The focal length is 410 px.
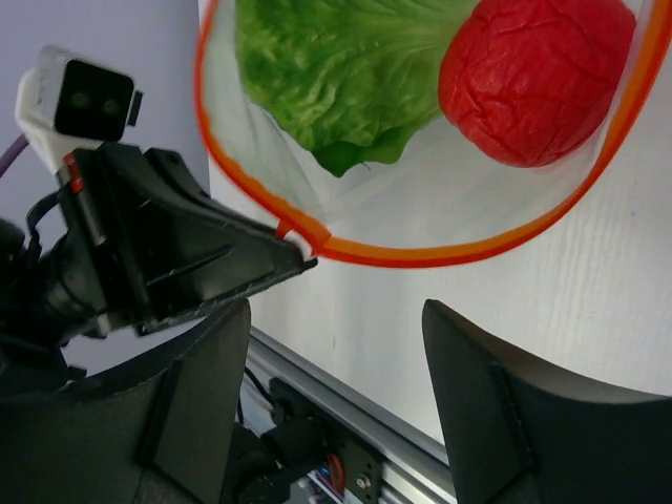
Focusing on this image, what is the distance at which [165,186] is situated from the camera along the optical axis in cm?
20.8

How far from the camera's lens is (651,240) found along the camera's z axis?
21.5 cm

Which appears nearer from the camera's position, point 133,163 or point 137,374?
point 137,374

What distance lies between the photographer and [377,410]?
404mm

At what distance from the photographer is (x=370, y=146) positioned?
208mm

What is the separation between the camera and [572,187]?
0.780 ft

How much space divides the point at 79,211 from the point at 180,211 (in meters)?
0.052

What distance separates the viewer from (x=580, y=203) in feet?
0.779

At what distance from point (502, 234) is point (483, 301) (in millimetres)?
53

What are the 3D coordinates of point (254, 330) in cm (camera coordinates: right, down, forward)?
(-12.2, 11.0, 57.2)

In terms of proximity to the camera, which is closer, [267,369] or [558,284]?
[558,284]

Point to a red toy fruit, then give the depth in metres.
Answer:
[536,80], 0.151 metres

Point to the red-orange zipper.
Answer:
[420,255]

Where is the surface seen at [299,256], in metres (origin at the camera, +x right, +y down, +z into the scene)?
(-0.018, 0.002, 0.173)

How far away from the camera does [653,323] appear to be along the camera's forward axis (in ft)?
0.725

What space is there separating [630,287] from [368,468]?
0.983ft

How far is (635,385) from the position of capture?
0.233 meters

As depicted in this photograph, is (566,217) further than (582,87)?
Yes

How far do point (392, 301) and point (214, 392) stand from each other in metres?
0.269
